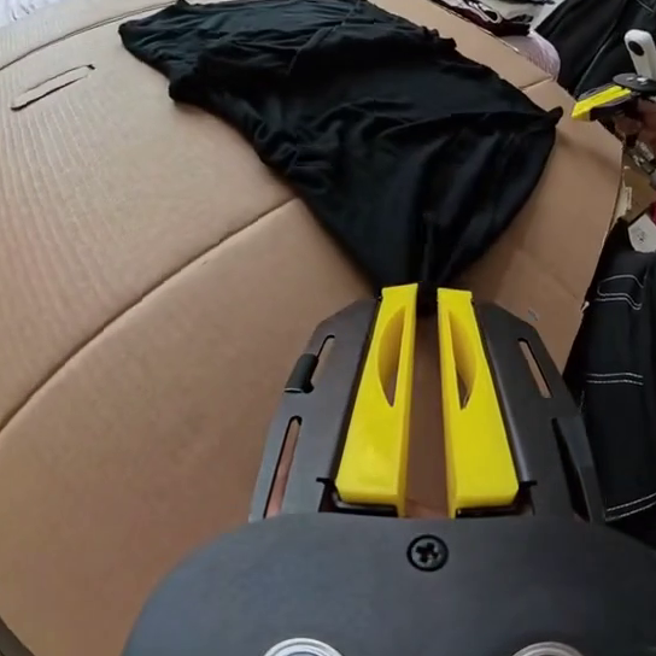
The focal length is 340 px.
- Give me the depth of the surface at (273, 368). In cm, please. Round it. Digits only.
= 21
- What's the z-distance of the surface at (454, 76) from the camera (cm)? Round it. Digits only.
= 40
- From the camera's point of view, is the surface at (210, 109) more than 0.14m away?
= yes
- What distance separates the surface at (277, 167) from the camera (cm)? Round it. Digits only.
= 27
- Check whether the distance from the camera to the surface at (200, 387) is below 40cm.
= yes
